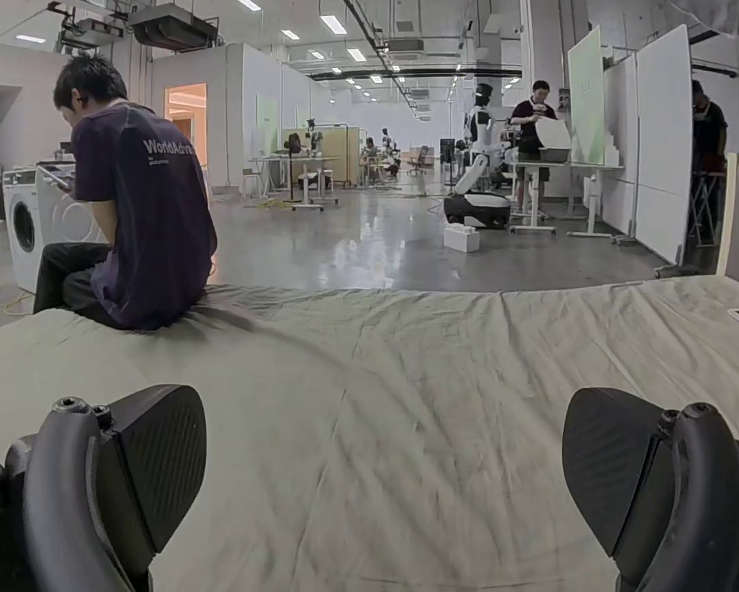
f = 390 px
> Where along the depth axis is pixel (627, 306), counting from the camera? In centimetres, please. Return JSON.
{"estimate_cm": 81.8}
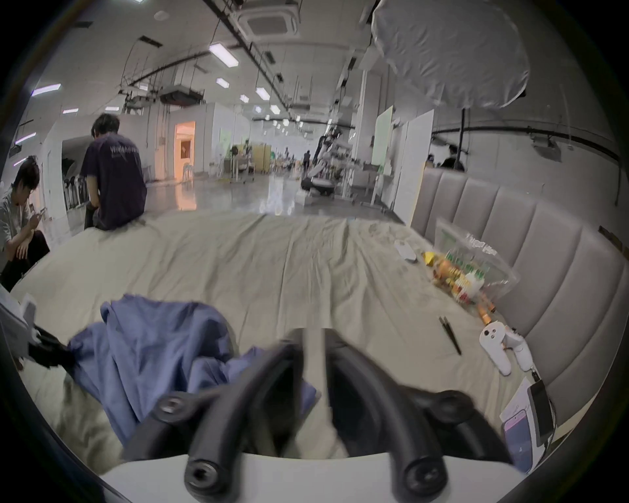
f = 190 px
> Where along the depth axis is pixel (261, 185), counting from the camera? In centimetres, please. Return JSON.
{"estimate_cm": 456.5}
